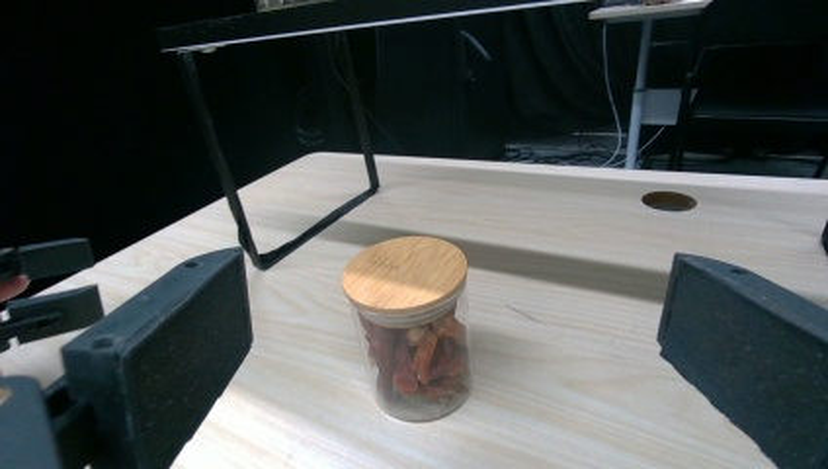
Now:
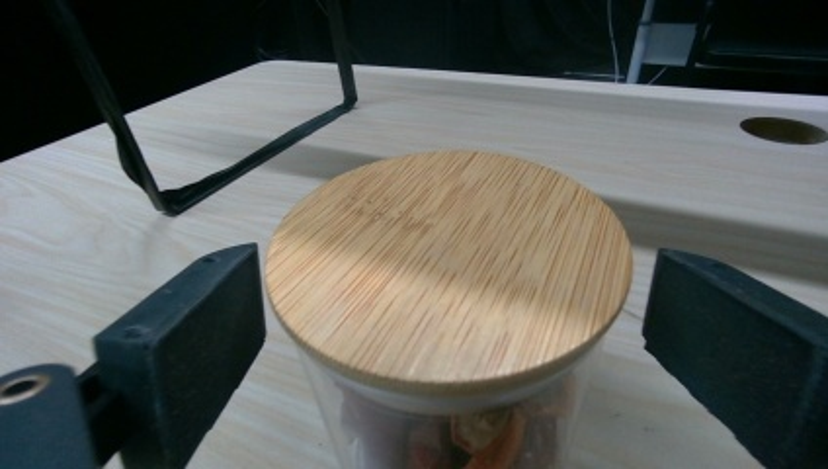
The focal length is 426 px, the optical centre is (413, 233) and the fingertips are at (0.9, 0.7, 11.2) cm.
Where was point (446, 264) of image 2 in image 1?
[403, 279]
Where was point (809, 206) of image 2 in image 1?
[660, 253]
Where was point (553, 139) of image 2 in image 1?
[511, 212]
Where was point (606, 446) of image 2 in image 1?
[500, 376]
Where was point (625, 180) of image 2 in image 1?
[550, 239]
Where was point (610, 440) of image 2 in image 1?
[502, 374]
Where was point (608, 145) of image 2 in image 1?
[546, 215]
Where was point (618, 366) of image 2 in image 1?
[515, 342]
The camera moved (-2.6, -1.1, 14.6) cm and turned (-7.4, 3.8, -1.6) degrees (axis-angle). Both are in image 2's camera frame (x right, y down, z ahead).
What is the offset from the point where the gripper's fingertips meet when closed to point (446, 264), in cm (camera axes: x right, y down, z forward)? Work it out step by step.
Match in image 1: (403, 279)
Lens distortion: small
Without the rotation = (403, 279) rotated by (7.4, -3.8, 1.6) degrees = (374, 223)
Parallax in x = 374 - 446 = -72 px
Pixels from centre = 374 - 413 = -39 px
Depth = (focal length * move right - pixels from centre * move ahead) / parallax = (426 * (-2.6) - (-39) * 14.6) / (-72) = (-1107.6 - (-569.4)) / (-72) = -538.2 / (-72) = 7.5 cm
Right of the camera = (x - centre x) * depth / focal length = (446 - 413) * 7.5 / 426 = 0.6 cm
Down from the camera = (y - centre y) * depth / focal length = (264 - 233) * 7.5 / 426 = 0.5 cm
From the fingertips = (right, down, depth) - fingertips = (0.6, 0.5, 7.5) - (0.9, 0.7, 11.2) = (-0.3, -0.2, -3.7) cm
Between the fingers? maybe
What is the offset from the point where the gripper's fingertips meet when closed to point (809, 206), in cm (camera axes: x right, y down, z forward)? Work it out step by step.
Match in image 1: (660, 253)
Lens distortion: small
Without the rotation = (660, 253) rotated by (7.4, -3.8, 1.6) degrees = (624, 204)
Parallax in x = 624 - 809 = -185 px
Pixels from centre = 624 - 413 = 211 px
Depth = (focal length * move right - pixels from centre * move ahead) / parallax = (426 * (-2.6) - 211 * 14.6) / (-185) = (-1107.6 - 3080.6) / (-185) = -4188.2 / (-185) = 22.6 cm
Right of the camera: about 21.3 cm
Down from the camera: about -1.5 cm
From the fingertips = (right, down, depth) - fingertips = (21.3, -1.5, 22.6) - (0.9, 0.7, 11.2) = (20.4, -2.2, 11.4) cm
Between the fingers? no
